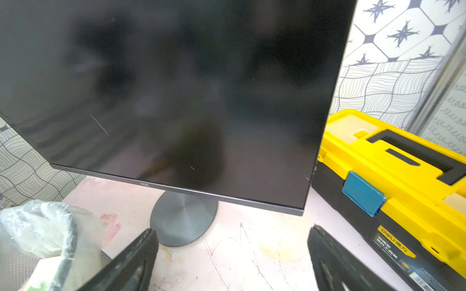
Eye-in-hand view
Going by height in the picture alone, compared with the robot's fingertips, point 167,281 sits lower.
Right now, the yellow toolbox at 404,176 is 33 cm from the gripper tips.
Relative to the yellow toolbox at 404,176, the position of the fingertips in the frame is lower.
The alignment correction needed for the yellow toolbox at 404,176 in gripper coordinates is 28 cm right and 8 cm down.
